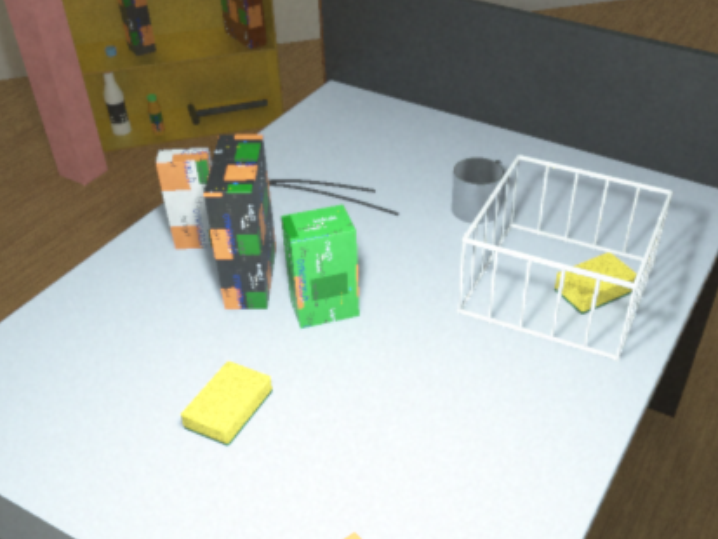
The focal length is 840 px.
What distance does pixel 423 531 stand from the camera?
38.88 inches

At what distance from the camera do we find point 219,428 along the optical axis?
3.555ft

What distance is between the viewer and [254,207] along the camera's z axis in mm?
1197

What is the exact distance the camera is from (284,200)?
153.7 cm

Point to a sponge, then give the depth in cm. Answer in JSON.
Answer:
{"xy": [226, 402], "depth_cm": 111.8}

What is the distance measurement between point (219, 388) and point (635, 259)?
713 millimetres

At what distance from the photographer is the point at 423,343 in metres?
1.239

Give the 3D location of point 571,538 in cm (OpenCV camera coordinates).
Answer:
(25.3, 32.1, 97.2)

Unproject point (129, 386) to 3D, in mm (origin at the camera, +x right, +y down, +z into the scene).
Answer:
(-321, 165, 1190)

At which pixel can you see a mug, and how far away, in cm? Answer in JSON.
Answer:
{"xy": [472, 193], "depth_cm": 143.1}

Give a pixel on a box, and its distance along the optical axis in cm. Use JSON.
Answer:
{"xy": [322, 265], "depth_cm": 120.7}

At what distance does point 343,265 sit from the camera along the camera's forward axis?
3.995 ft

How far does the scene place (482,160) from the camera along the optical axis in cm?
148.3

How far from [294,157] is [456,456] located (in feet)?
2.554

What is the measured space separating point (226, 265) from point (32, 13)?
1.478m

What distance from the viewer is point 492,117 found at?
5.634 ft
